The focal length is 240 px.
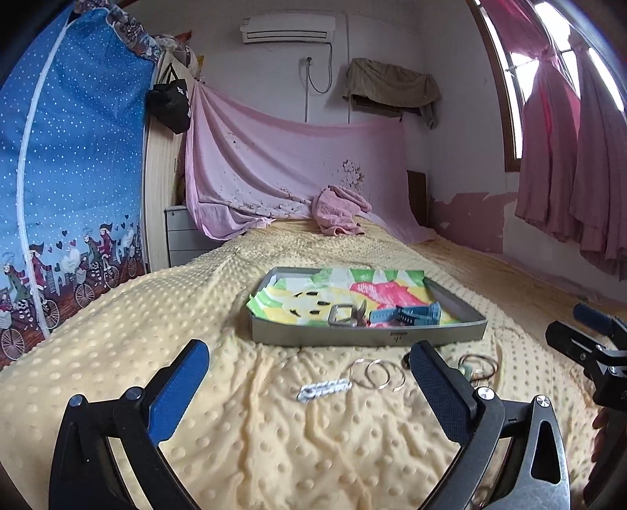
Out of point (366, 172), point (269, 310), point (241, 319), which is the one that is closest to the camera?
point (241, 319)

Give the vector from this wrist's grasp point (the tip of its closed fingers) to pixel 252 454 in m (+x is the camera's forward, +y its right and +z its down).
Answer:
(0.002, -0.041, 0.094)

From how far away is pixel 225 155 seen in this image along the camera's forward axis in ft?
4.720

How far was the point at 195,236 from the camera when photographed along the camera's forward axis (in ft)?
4.324

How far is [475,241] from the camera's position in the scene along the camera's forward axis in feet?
4.089

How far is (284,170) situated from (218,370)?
1576 mm

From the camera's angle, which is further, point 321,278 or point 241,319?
point 321,278

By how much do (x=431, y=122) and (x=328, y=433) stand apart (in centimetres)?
213.6

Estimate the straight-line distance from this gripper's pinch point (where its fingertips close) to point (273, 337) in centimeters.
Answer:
15.9

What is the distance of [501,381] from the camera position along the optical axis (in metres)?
0.192

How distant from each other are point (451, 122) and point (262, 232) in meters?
1.569

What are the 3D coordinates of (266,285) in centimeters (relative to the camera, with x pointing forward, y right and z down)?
(42.5, -7.7, 2.2)

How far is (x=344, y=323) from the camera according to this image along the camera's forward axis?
28.1 cm

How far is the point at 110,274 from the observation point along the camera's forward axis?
71.4 cm

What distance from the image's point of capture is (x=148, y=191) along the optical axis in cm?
106.3

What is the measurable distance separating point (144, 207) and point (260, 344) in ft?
3.994

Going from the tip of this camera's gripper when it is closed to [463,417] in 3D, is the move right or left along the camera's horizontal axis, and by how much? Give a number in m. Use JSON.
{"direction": "right", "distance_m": 0.048}

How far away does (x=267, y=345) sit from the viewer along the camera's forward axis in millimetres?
283

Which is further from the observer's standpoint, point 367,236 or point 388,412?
point 367,236

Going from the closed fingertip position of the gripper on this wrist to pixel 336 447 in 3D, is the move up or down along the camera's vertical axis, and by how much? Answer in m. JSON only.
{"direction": "down", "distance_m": 0.098}

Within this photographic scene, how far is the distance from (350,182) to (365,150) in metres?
0.307

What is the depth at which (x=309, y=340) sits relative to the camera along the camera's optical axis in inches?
10.88

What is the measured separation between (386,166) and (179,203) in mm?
1527

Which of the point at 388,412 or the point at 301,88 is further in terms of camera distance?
the point at 301,88

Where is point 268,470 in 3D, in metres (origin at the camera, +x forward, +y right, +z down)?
(0.127, -0.029, 0.138)

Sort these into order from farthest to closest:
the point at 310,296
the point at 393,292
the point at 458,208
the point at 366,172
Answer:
1. the point at 366,172
2. the point at 458,208
3. the point at 393,292
4. the point at 310,296

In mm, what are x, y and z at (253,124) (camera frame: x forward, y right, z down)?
(1504, -414, -1101)
